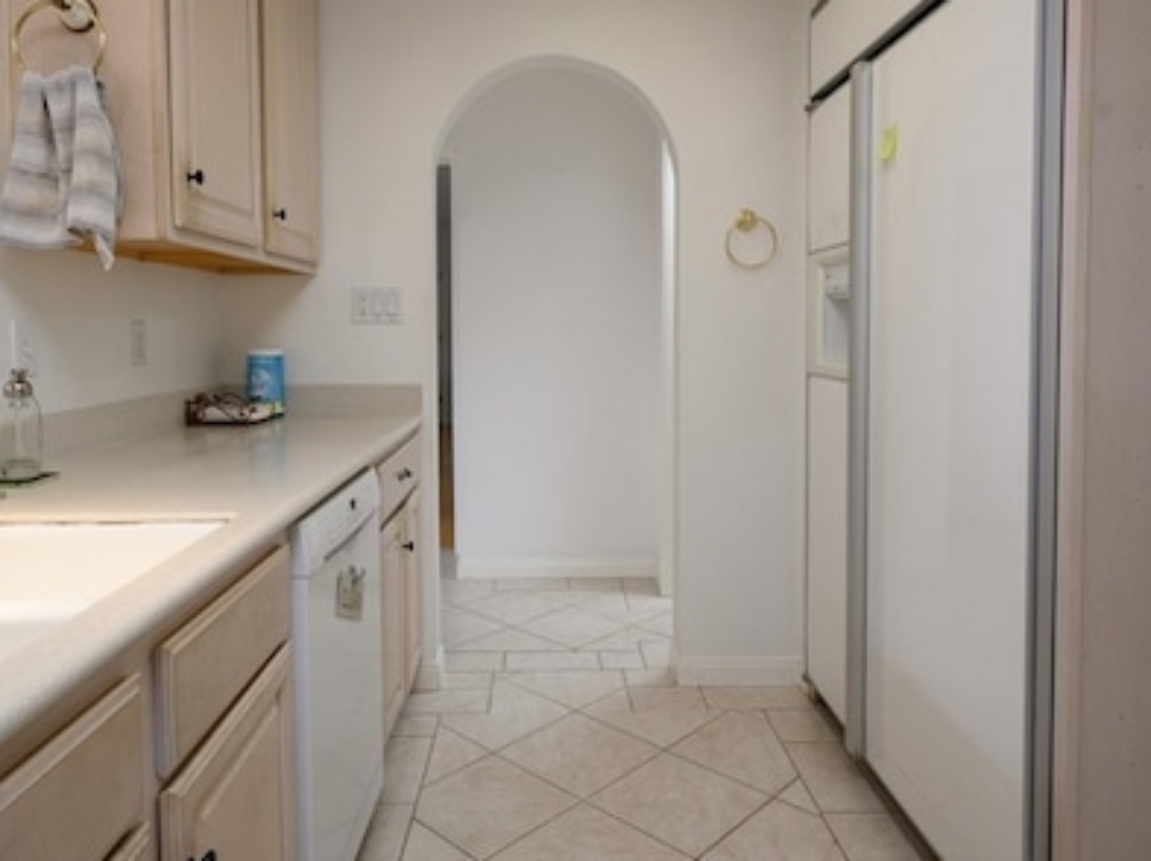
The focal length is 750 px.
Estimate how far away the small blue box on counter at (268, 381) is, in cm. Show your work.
Opposite edges: (279, 348), (279, 414)
Real size ≈ 20.1 cm
Size in pixels = 414 - 348 = 66 px
Depth = focal length × real size / size in pixels = 750 × 20.1 / 66 = 228.4 cm
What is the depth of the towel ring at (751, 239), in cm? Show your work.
Opposite edges: (747, 207), (747, 271)
Real size ≈ 19.9 cm
Size in pixels = 271 - 207 = 64 px
Depth = focal length × real size / size in pixels = 750 × 19.9 / 64 = 233.2 cm
